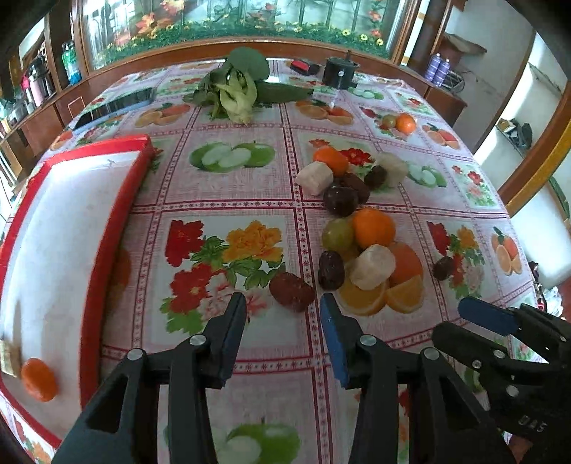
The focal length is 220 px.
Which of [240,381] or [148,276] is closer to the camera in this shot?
[240,381]

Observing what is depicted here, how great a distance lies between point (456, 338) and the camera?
87 millimetres

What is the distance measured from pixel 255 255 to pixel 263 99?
0.246m

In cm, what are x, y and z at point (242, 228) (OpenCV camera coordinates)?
(-3.1, -1.0, 16.7)

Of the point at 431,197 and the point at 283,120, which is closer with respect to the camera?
the point at 431,197

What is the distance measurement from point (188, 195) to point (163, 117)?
175mm

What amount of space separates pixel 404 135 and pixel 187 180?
325 mm

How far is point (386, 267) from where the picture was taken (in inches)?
5.34

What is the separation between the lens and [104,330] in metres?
0.112

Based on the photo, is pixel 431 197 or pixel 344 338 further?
pixel 431 197

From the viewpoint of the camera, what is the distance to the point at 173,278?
0.141 meters

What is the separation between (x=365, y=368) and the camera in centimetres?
6.6

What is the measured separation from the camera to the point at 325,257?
148 millimetres

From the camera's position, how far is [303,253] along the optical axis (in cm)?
16.3

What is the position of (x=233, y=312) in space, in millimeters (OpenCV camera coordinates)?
(-23, 33, 97)

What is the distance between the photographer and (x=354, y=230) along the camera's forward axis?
155 mm

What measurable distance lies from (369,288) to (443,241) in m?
0.119
